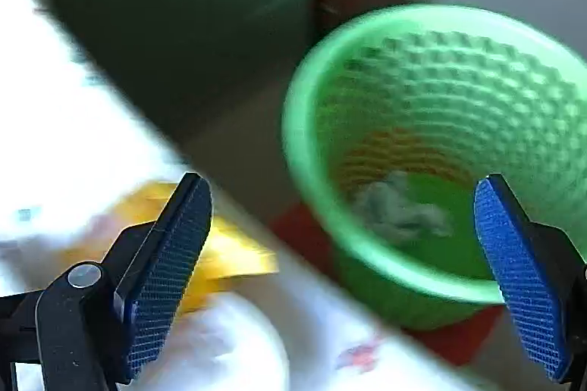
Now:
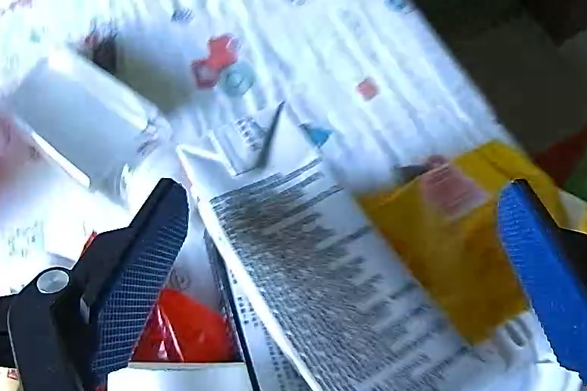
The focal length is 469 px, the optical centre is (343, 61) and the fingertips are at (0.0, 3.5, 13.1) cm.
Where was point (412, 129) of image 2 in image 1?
[106, 187]
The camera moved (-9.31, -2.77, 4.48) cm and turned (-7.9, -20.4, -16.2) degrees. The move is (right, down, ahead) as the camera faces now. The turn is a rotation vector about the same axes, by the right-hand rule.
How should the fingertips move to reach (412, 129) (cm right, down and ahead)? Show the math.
In image 1: (106, 187)
Lens distortion: too large to triangulate
Estimated depth ≈ 24.3 cm
Right of the camera = (x − centre x) × depth / focal length = (412 − 343) × 24.3 / 469 = 3.6 cm
Down from the camera = (y − centre y) × depth / focal length = (129 − 61) × 24.3 / 469 = 3.5 cm
From the fingertips = (right, down, depth) − fingertips = (3.6, 3.5, 24.3) − (0.0, 3.5, 13.1) = (3.6, 0.0, 11.2) cm
Would the fingertips close on that exact spot? no
